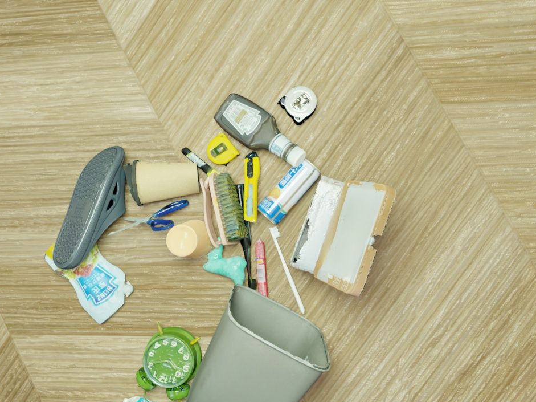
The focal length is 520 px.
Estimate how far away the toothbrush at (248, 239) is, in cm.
104.0
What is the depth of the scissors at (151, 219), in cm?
103.0
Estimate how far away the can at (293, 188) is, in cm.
101.5
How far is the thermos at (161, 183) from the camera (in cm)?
103.9
